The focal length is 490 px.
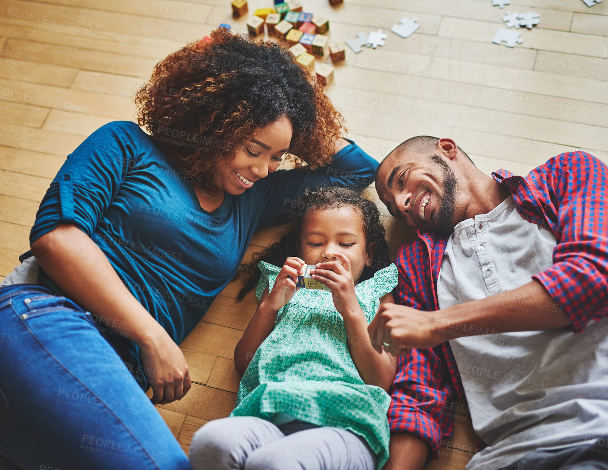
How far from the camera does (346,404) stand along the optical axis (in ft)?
5.05

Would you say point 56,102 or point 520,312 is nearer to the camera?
point 520,312

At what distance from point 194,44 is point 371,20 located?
1418 millimetres

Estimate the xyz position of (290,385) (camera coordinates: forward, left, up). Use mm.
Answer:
(1566, 45, -481)

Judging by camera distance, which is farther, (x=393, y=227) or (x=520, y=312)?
(x=393, y=227)

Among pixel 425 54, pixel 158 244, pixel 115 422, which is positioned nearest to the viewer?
pixel 115 422

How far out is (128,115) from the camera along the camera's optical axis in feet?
8.98

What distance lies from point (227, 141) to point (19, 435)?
1115mm

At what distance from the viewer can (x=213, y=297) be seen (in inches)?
76.6

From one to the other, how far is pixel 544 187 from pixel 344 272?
2.66ft

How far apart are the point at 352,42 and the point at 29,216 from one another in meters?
1.99

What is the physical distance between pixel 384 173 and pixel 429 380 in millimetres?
870

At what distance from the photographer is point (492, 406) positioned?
1649 mm

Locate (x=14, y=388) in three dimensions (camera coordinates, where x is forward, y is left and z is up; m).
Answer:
(1.34, 0.79, -0.42)

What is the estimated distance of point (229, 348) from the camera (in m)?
2.05

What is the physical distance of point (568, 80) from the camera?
2611 millimetres

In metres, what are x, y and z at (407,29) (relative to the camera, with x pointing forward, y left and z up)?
(2.88, -0.61, 1.21)

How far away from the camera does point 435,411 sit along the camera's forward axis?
172 centimetres

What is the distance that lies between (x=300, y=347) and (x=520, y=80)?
194 cm

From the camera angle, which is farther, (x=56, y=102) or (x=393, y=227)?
(x=56, y=102)

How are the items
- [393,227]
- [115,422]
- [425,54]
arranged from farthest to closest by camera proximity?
1. [425,54]
2. [393,227]
3. [115,422]

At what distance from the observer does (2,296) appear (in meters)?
1.47

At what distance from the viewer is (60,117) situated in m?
2.74
